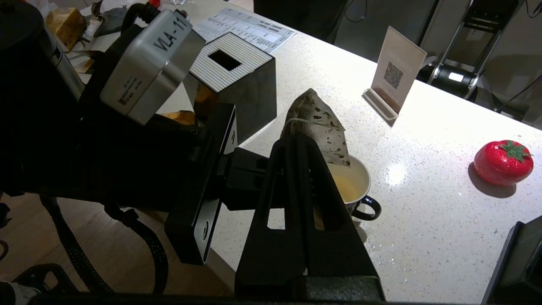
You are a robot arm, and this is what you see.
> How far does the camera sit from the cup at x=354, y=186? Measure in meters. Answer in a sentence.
In this image, the depth of the cup at x=354, y=186 is roughly 0.435 meters.
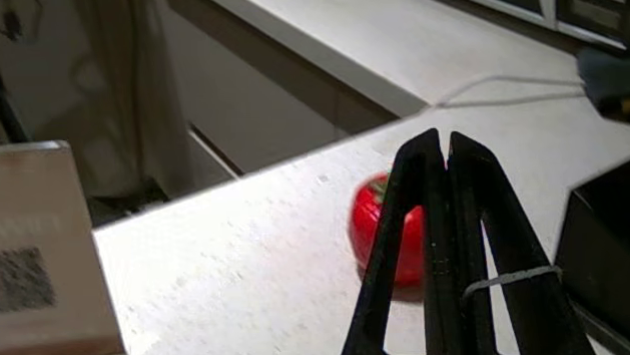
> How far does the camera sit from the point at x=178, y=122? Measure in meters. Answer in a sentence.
In this image, the depth of the point at x=178, y=122 is roughly 1.536 meters.
